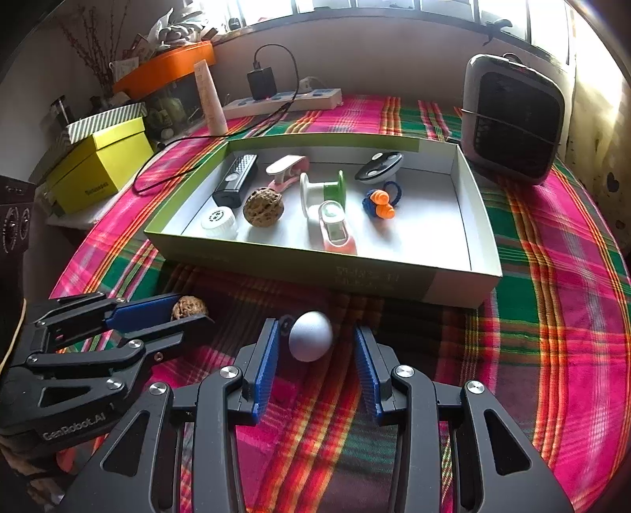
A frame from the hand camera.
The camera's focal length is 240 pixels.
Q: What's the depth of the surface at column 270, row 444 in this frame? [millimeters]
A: around 95 mm
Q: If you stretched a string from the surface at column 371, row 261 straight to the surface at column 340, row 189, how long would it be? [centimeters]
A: around 7.0 cm
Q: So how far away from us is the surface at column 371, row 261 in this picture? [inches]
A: around 4.4 in
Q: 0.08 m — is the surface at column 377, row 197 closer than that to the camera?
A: no
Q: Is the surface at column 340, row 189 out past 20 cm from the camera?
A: no
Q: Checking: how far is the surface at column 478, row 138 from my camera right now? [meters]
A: around 0.181 m
